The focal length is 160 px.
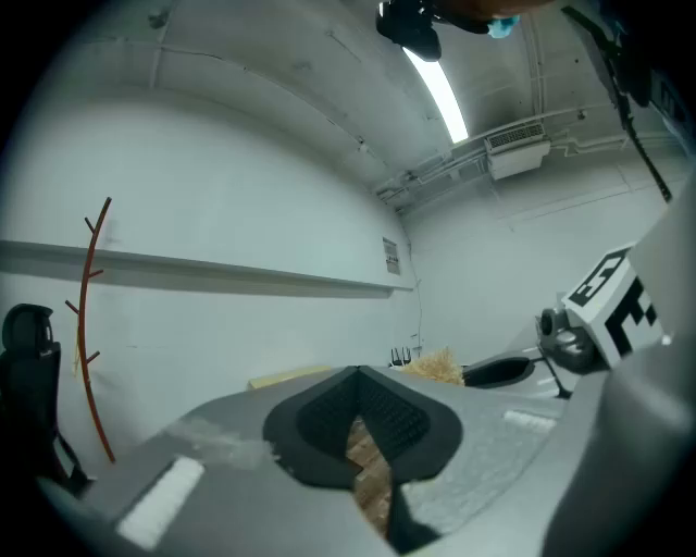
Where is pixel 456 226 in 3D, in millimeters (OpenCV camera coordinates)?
(1552, -801, 2137)

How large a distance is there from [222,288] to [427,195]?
9.546ft

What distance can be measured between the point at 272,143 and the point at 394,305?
7.734 ft

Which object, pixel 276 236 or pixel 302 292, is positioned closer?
pixel 276 236

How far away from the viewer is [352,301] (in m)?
1.728

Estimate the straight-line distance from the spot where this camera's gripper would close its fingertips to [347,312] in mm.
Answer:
1557

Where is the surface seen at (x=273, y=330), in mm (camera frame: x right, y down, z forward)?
(-559, 356, 1093)

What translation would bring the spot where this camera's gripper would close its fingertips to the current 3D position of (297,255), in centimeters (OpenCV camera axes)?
(-41.5, -24.8, 109.2)

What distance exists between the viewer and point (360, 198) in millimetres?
1991

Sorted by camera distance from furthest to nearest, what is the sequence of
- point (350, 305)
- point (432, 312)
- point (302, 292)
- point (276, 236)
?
point (432, 312)
point (350, 305)
point (302, 292)
point (276, 236)

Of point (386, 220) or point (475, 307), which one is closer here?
point (475, 307)

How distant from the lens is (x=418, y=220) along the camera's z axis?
257.9 cm

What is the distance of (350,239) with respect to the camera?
1687 millimetres

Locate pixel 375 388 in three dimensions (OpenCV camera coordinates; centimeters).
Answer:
(1.4, 6.4, 8.7)

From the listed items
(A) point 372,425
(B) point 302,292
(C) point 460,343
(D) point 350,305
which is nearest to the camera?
(A) point 372,425

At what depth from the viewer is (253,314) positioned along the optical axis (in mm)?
1019

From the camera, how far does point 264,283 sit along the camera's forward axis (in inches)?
43.99

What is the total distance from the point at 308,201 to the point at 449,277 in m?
2.103

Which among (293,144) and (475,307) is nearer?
(293,144)

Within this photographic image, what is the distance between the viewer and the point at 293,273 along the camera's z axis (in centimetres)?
116.7

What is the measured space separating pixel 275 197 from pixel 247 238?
0.437 m

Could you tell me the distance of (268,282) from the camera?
113.8cm

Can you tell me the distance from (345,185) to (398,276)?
1.382 metres

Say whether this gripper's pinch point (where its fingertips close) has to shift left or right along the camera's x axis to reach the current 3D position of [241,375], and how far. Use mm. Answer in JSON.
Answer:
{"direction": "left", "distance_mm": 714}

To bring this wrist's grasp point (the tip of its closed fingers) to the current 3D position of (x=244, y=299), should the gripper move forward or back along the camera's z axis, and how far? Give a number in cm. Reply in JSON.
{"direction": "forward", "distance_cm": 88.2}

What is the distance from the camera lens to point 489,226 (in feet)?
5.888

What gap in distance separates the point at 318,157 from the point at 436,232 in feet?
6.478
